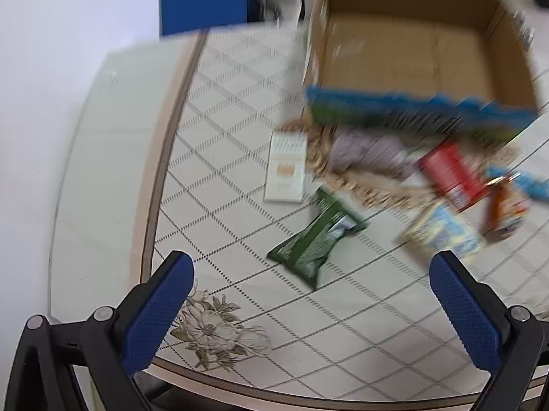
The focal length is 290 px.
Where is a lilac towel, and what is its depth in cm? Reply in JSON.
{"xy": [380, 153], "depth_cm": 37.6}
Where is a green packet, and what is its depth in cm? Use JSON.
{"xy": [305, 252], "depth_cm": 35.8}
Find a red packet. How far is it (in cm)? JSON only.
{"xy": [444, 168], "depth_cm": 36.7}
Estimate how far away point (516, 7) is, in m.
1.328
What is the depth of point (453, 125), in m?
0.358
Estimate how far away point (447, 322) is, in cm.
30.8
